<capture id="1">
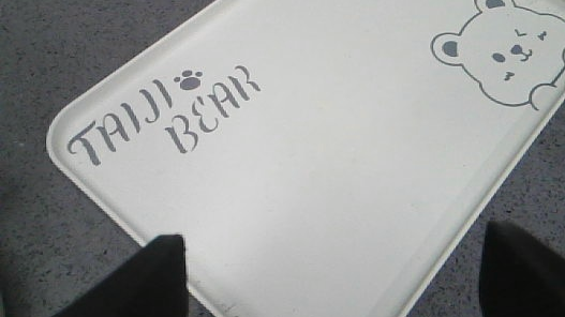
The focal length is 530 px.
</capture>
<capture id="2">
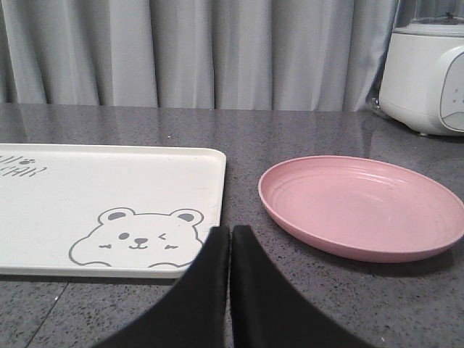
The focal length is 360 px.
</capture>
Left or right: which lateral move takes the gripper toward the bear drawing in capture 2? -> left
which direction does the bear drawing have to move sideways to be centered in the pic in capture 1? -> left
